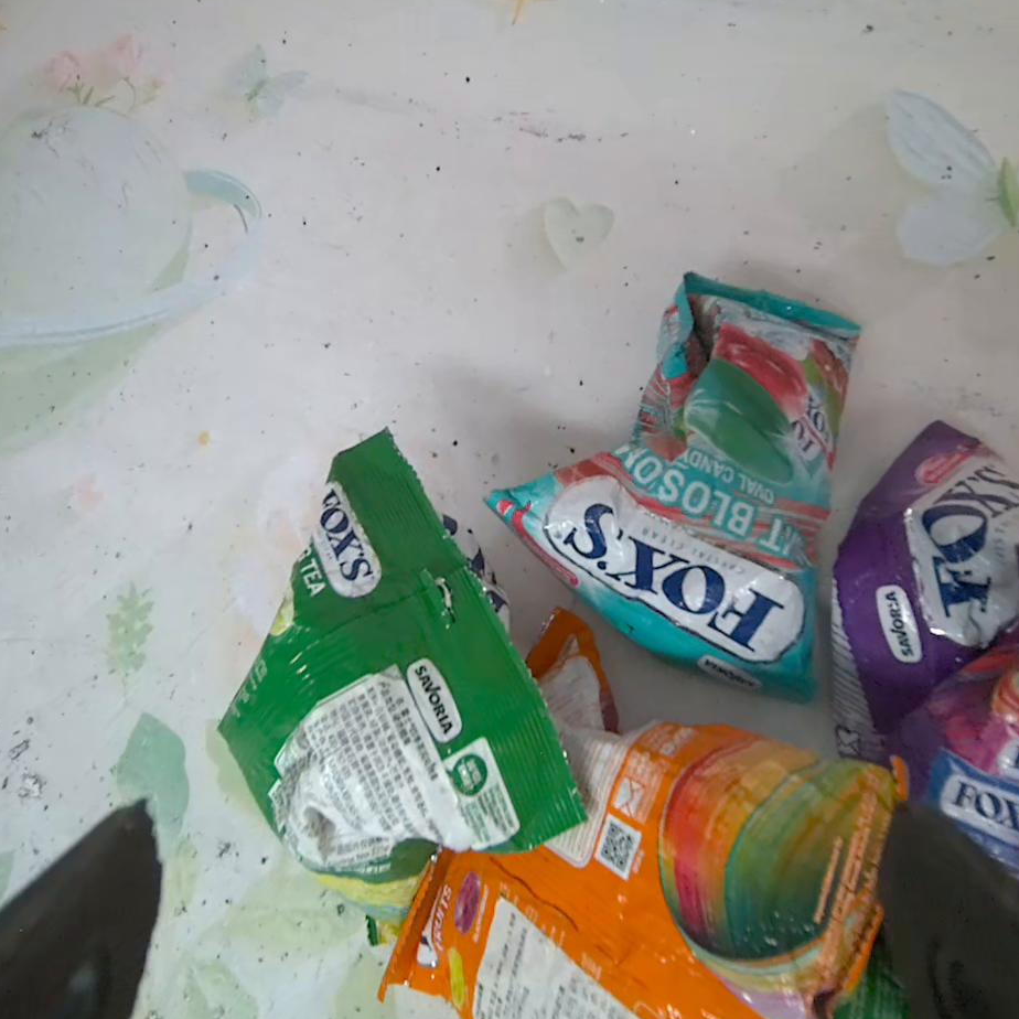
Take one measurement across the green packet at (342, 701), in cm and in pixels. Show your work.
Real span ≈ 9.0 cm
Endpoints: (236, 760), (496, 618)
Span in the image = sqrt((496 - 236)^2 + (760 - 618)^2) = 296 px
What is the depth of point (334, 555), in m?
0.23
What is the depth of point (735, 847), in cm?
19.5
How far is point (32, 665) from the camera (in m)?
0.33
